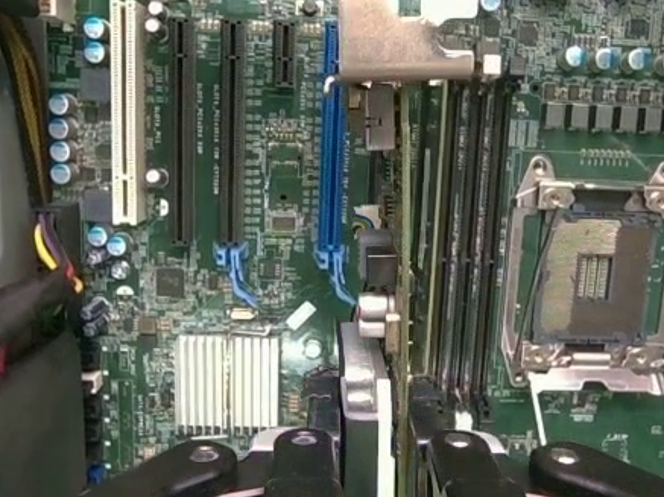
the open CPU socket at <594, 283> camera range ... 0.261 m
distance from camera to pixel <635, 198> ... 0.254 m
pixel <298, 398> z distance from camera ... 0.267 m
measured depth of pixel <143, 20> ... 0.227 m
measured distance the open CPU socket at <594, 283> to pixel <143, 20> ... 0.217 m
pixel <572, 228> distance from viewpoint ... 0.255 m
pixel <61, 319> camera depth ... 0.232 m
